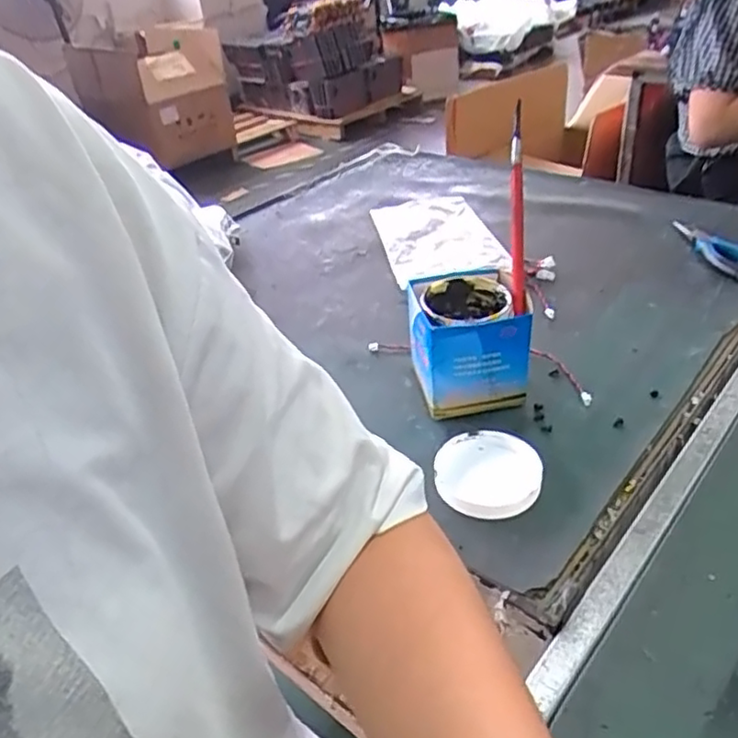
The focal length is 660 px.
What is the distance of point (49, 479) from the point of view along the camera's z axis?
0.642ft

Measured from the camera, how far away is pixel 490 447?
58.2cm

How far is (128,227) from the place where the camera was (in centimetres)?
22.8

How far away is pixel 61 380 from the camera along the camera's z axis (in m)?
0.21

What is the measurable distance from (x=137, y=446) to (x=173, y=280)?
0.199 feet

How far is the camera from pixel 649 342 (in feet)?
2.28

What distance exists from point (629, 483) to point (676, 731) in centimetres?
20.6

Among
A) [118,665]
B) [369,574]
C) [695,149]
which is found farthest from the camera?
[695,149]

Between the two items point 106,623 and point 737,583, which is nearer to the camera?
point 106,623

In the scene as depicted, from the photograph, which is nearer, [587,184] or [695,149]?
[587,184]

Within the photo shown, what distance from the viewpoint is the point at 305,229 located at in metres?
1.02

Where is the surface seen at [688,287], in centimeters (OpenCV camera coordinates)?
(38.5, -9.8, 79.4)

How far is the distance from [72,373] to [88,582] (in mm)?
66

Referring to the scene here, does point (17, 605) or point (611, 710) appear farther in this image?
point (611, 710)

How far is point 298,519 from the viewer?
28.4cm

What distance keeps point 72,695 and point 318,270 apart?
2.483 feet

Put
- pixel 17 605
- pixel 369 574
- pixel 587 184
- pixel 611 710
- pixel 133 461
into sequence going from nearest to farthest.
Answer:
pixel 17 605, pixel 133 461, pixel 369 574, pixel 611 710, pixel 587 184

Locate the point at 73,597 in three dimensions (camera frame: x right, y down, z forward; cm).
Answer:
(-9.1, 7.0, 20.3)

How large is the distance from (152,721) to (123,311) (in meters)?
0.14

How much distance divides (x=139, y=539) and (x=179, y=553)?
2.6 cm

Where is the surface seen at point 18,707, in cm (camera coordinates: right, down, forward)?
(-9.5, 9.2, 17.9)

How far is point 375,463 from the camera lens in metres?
0.32

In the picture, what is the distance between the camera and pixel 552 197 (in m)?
1.04
